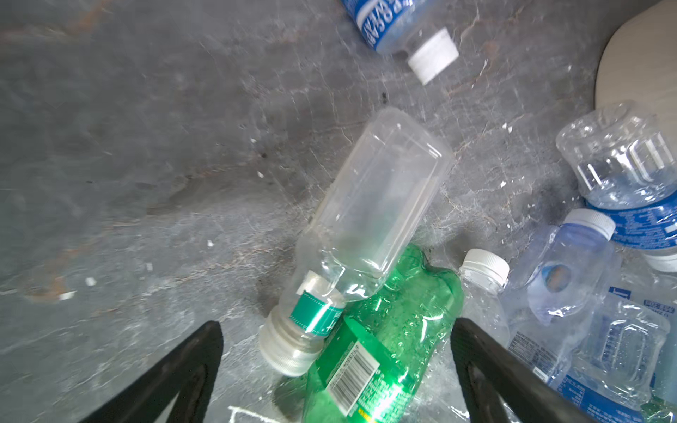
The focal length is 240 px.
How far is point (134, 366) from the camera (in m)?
0.156
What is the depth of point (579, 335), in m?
0.178
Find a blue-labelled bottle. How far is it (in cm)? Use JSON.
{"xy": [396, 27], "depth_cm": 15.9}
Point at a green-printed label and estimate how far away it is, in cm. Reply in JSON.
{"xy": [316, 316], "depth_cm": 14.3}
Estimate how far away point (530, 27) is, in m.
0.244
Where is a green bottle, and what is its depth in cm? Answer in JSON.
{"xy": [365, 375], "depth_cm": 13.3}
